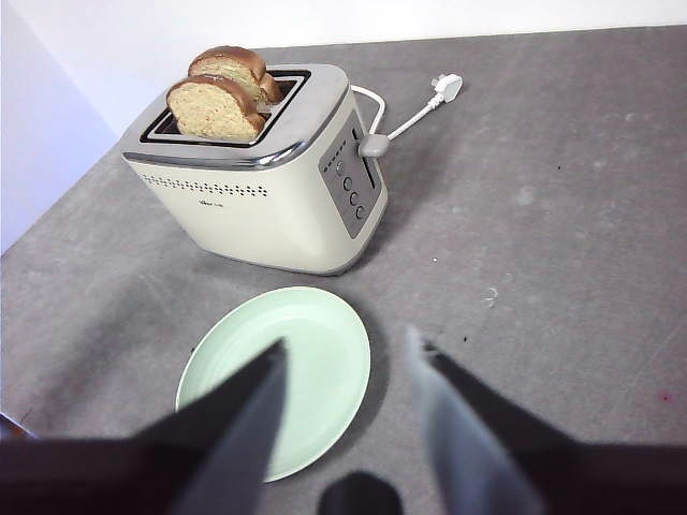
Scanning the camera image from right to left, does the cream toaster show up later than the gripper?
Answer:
yes
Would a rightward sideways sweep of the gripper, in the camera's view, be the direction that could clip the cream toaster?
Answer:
no
